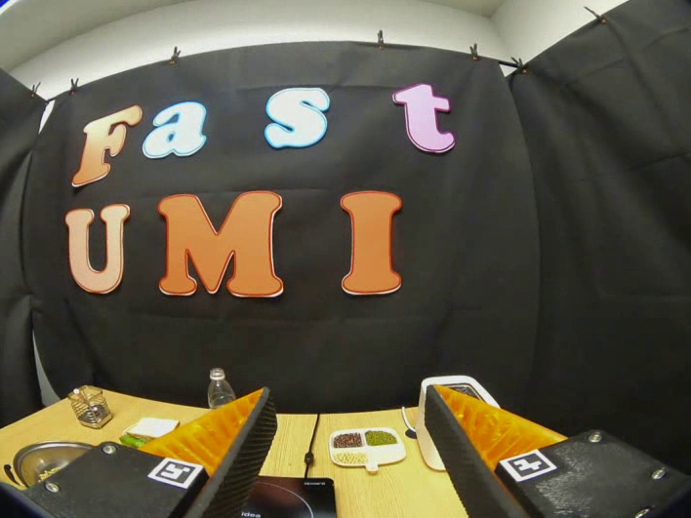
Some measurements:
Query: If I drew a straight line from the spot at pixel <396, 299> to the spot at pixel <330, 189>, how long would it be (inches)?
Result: The distance is about 14.9 inches.
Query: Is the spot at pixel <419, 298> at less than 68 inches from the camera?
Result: yes
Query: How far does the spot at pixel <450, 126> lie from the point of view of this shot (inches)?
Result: About 34.1 inches from the camera.
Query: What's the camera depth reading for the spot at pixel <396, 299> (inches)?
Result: Close to 32.4 inches.
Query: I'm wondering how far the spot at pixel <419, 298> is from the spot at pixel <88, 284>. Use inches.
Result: I'd say 40.0 inches.
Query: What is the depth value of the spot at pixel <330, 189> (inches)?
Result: Estimated at 32.0 inches.
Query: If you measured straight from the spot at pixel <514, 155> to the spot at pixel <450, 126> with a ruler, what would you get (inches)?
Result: Around 9.7 inches.
